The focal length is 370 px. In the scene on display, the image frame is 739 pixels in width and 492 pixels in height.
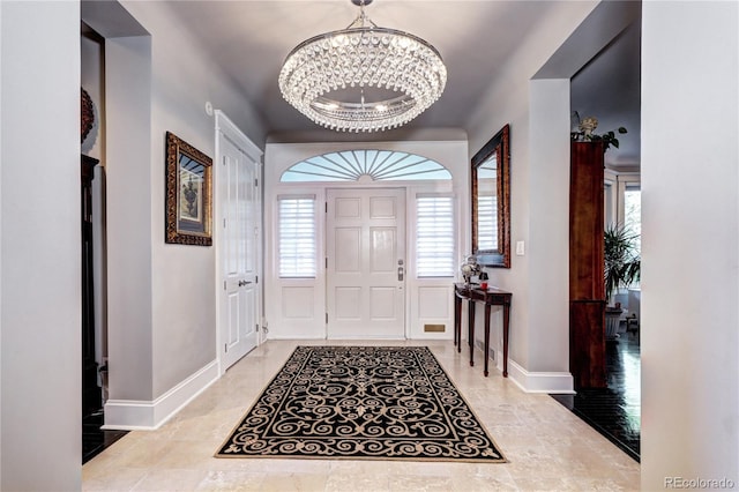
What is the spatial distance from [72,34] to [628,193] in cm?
739

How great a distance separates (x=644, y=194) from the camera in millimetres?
1200

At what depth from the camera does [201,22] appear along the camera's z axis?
270 cm

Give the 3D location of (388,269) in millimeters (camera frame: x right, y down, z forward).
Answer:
(263, 327, 5117)

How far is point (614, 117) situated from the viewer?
435 cm

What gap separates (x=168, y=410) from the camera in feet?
8.52

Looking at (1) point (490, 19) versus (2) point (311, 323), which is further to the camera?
(2) point (311, 323)

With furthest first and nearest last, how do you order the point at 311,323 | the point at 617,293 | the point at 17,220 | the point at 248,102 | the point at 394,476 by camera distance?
the point at 617,293
the point at 311,323
the point at 248,102
the point at 394,476
the point at 17,220

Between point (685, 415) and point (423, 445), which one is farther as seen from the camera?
point (423, 445)

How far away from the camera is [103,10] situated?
219cm

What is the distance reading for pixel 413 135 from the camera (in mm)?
5023

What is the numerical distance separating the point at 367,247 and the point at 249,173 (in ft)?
5.89

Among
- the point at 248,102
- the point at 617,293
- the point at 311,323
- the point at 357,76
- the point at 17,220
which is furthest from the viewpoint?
the point at 617,293

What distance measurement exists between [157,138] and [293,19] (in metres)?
1.28

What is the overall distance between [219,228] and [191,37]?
1.55m

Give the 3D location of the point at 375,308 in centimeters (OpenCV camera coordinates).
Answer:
(9, 87, 513)

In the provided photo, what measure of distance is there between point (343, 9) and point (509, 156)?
6.33 ft

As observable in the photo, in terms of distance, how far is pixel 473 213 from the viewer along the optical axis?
464 cm

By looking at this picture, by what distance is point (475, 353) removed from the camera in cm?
428

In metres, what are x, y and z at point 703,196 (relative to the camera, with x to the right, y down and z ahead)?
(0.88, -0.13, 0.98)

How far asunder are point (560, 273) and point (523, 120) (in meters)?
1.34

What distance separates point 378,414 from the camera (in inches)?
103

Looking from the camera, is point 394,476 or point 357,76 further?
point 357,76
